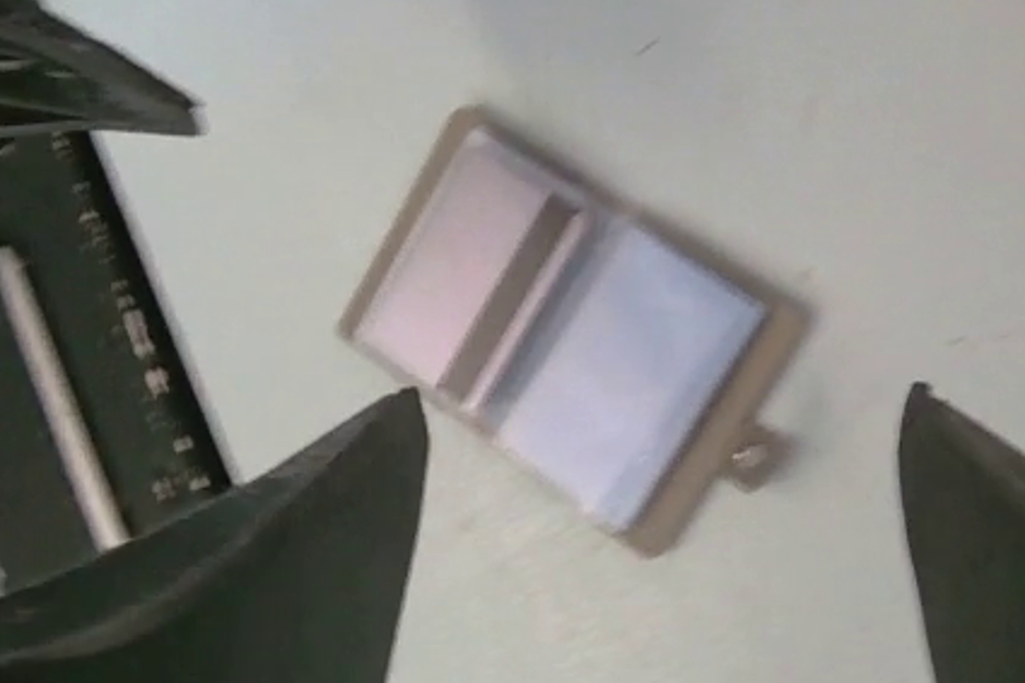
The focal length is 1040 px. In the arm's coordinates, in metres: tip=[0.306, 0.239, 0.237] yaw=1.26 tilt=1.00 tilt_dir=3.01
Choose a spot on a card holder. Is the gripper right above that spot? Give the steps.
Card holder: at (580, 331)
Going straight down, the gripper lands at: (837, 397)
Offset right in the image ≈ -0.092 m
Offset up in the image ≈ 0.024 m
Image right, in the arm's axes = (cos(yaw), sin(yaw)) = (cos(1.26), sin(1.26)) = (0.306, 0.952)
Image up, in the arm's axes = (-sin(yaw), cos(yaw)) = (-0.952, 0.306)
Move = offset right · image right + offset up · image up = -0.092 · (0.306, 0.952) + 0.024 · (-0.952, 0.306) = (-0.051, -0.080) m
New position = tip + move = (0.306, 0.239) + (-0.051, -0.080) = (0.255, 0.159) m
Length of the move = √((-0.051)² + (-0.080)²) = 0.095 m
Lined up (within 0.02 m)? 0.095 ≥ 0.02, so no
